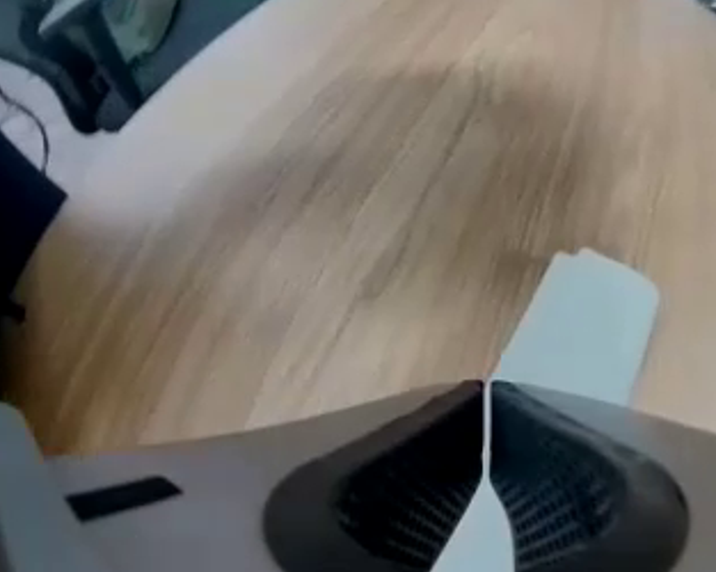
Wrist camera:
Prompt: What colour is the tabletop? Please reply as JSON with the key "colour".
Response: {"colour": "light brown"}

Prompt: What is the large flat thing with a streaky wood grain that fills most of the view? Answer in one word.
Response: Table

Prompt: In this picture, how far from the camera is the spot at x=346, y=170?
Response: Approximately 21.0cm.

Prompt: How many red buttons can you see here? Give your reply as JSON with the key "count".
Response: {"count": 0}

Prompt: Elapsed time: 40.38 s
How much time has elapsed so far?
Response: The elapsed time is 40.38 s.

